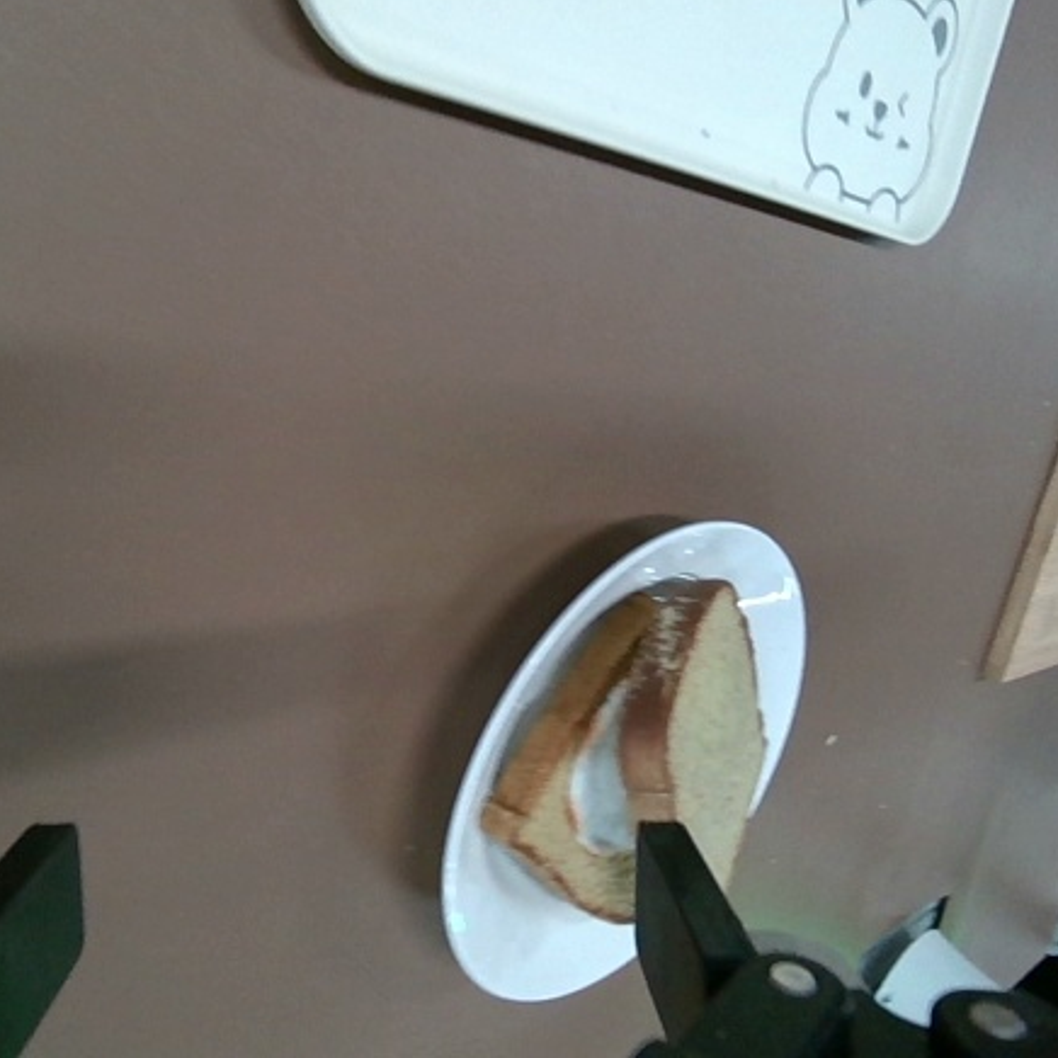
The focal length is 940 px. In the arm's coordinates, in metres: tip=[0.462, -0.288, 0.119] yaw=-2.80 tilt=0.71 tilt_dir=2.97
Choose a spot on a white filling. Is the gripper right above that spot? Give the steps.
White filling: pixel (603, 826)
Spot straight below the gripper: (111, 581)
Gap right in the image ≈ 0.165 m
Gap up in the image ≈ -0.157 m
Image right, in the arm's axes = (cos(yaw), sin(yaw)) = (cos(-2.80), sin(-2.80)) = (-0.942, -0.335)
Image up, in the arm's axes = (-sin(yaw), cos(yaw)) = (0.335, -0.942)
Move = gap right · image right + gap up · image up = 0.165 · (-0.942, -0.335) + (-0.157) · (0.335, -0.942) = (-0.208, 0.093) m
Goal = tip + move = (0.462, -0.288) + (-0.208, 0.093) = (0.254, -0.195) m
Distance to move = √((-0.208)² + 0.093²) = 0.228 m
Lined up (within 0.02 m)? 0.228 ≥ 0.02, so no
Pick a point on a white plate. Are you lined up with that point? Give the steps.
White plate: pixel (527, 947)
Spot straight below the gripper: (111, 581)
Gap right in the image ≈ 0.139 m
Gap up in the image ≈ -0.219 m
Image right, in the arm's axes = (cos(yaw), sin(yaw)) = (cos(-2.80), sin(-2.80)) = (-0.942, -0.335)
Image up, in the arm's axes = (-sin(yaw), cos(yaw)) = (0.335, -0.942)
Move = gap right · image right + gap up · image up = 0.139 · (-0.942, -0.335) + (-0.219) · (0.335, -0.942) = (-0.204, 0.160) m
Goal = tip + move = (0.462, -0.288) + (-0.204, 0.160) = (0.258, -0.128) m
Distance to move = √((-0.204)² + 0.160²) = 0.259 m
Lined up (within 0.02 m)? 0.259 ≥ 0.02, so no
